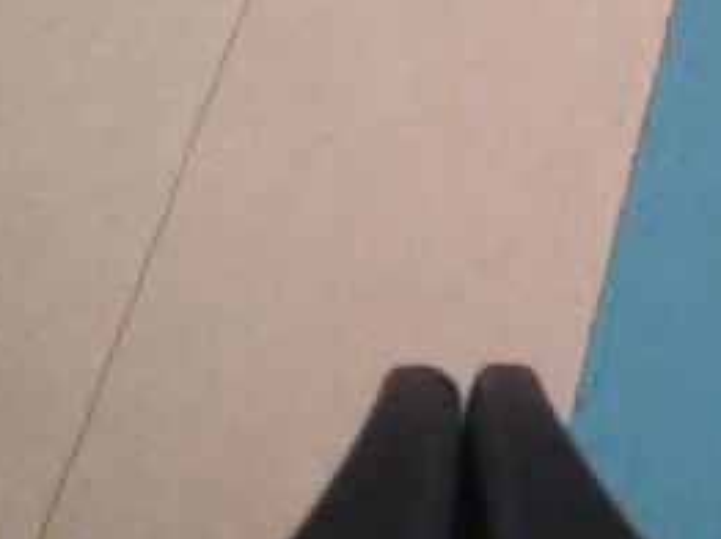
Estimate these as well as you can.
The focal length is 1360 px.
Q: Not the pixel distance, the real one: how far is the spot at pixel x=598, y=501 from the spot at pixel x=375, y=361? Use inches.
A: 8.1 in
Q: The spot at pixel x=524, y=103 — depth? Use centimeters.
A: 32.1 cm
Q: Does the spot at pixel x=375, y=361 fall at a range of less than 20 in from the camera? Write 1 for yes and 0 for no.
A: 1
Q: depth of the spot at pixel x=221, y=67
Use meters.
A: 0.308 m
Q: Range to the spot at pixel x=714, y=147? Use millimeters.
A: 327 mm
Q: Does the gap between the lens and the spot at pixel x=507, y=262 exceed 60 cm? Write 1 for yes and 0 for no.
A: 0
